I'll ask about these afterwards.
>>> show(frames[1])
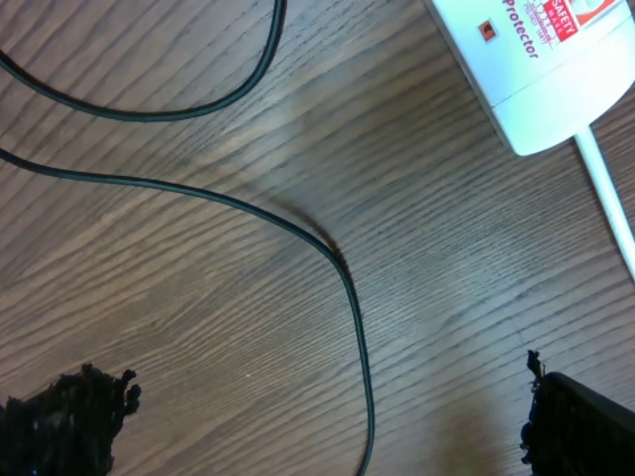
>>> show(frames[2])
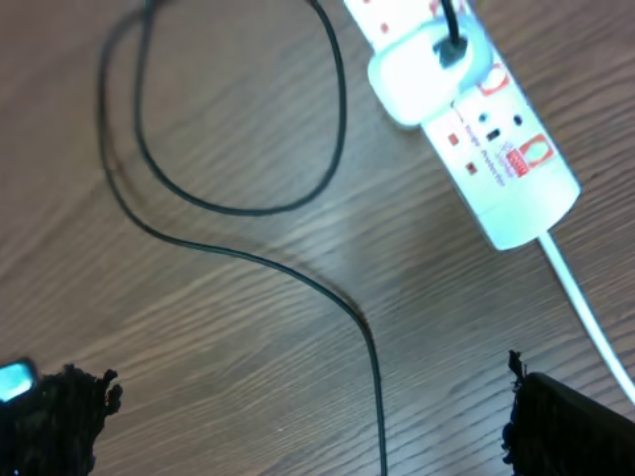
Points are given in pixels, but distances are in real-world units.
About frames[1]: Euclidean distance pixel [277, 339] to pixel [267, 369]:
2.8 centimeters.
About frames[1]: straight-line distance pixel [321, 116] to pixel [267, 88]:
3.1 centimeters.
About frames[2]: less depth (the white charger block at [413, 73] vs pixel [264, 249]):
The white charger block at [413, 73].
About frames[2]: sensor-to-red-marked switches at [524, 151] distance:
27.4 centimeters.
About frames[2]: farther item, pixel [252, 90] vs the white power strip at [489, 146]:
Pixel [252, 90].
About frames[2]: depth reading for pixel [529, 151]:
27.4 centimeters.
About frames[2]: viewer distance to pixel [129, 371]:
37.3 centimeters.
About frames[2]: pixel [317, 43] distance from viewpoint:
31.2 centimeters.
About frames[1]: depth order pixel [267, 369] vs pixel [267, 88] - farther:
Pixel [267, 369].
